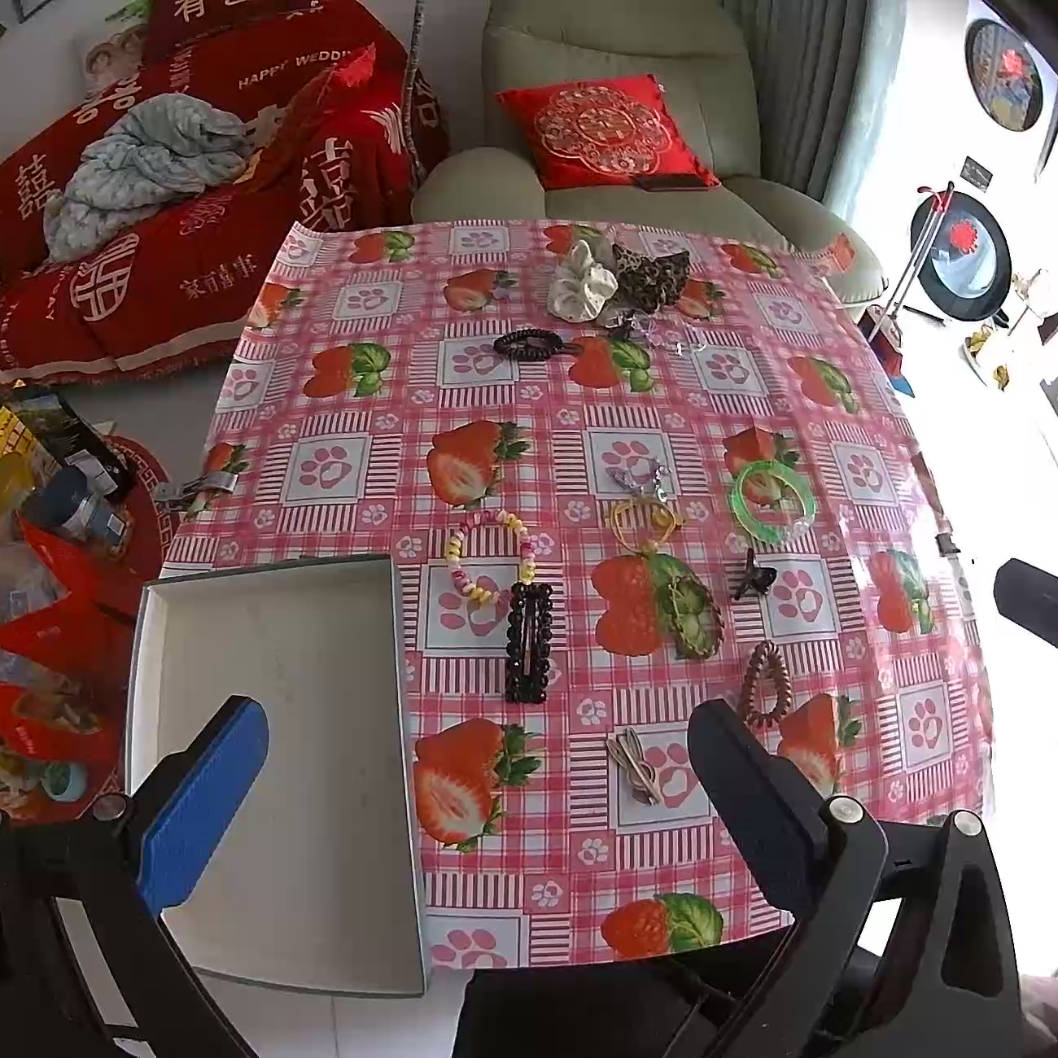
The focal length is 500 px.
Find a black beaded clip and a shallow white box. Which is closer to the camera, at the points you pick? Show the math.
Black beaded clip: pixel (531, 601), depth ≈ 33.3 cm
Shallow white box: pixel (308, 894), depth ≈ 26.1 cm
Comparison: 26.1 < 33.3
Closer: shallow white box
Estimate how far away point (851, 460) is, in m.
0.383
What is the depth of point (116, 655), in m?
0.467
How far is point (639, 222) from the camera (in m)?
0.733
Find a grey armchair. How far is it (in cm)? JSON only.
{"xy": [752, 211], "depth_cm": 75.6}
